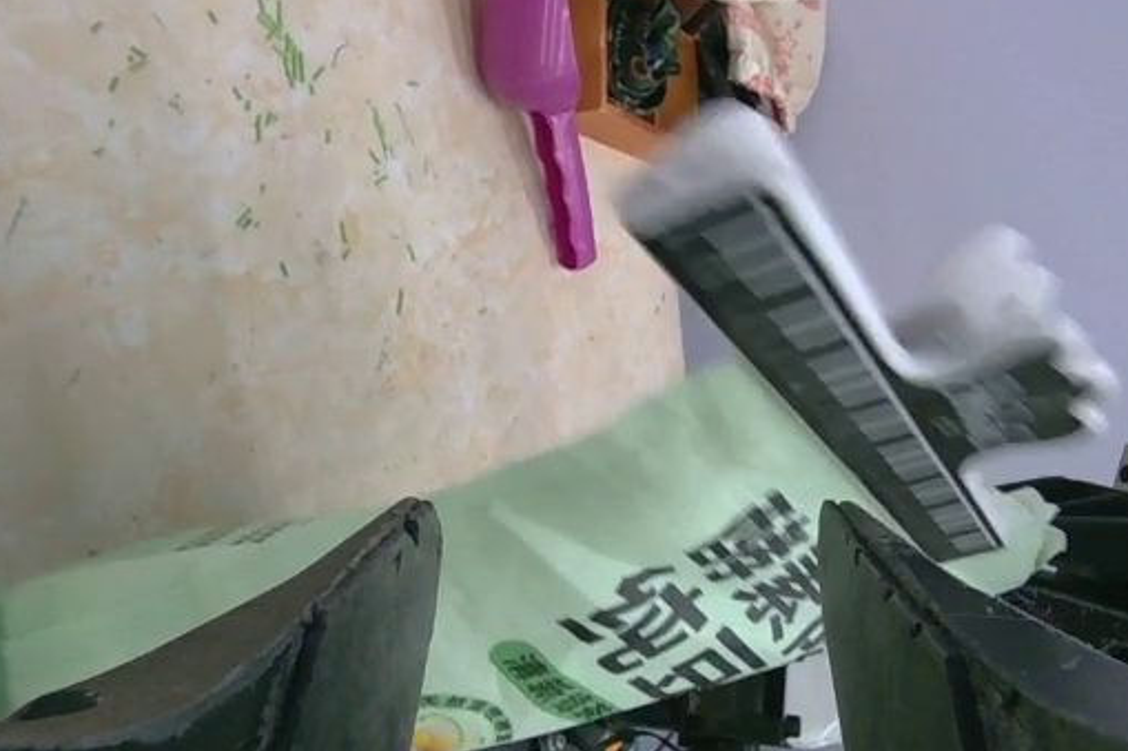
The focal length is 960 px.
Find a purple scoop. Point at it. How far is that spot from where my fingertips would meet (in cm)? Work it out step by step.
Where the fingertips would meet: at (627, 523), depth ≈ 14.9 cm
Purple scoop: at (530, 60), depth ≈ 55.0 cm
Forward = object depth − fingertip depth = 55.0 − 14.9 = 40.1 cm
Right of the fingertips ≈ -5.6 cm
Down from the fingertips ≈ -21.4 cm
Total distance = √(forward² + right² + down²) = √(40.1² + (-5.6)² + (-21.4)²) = 45.8 cm
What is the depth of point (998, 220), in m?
0.82
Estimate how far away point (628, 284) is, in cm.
76.6
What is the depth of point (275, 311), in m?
0.42
